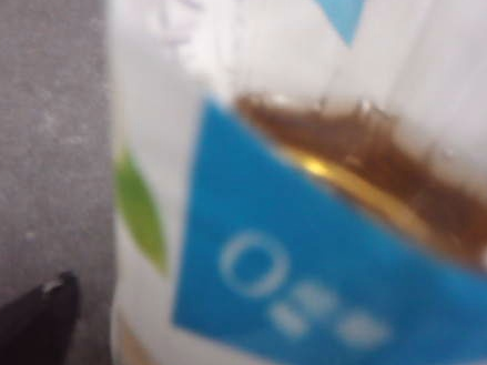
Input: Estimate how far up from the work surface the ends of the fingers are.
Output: To bring its tips level with the work surface, the hand must descend 8.7 centimetres.
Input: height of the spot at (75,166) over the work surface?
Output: Relative to the work surface, the height of the spot at (75,166) is 0.0 centimetres.
